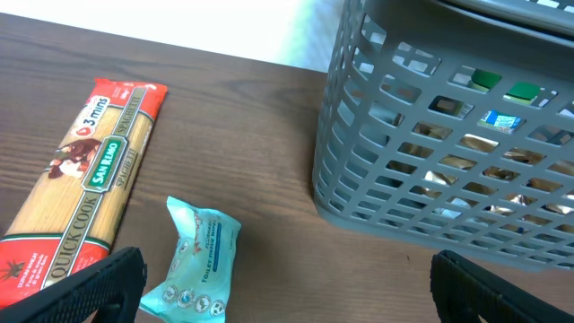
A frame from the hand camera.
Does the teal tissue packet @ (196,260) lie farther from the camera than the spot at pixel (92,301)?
Yes
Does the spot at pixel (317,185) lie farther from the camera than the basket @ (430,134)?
Yes
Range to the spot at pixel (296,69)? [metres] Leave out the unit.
0.574
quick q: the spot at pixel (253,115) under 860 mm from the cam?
Yes
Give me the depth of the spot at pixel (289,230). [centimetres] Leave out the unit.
34.4
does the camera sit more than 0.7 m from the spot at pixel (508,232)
No
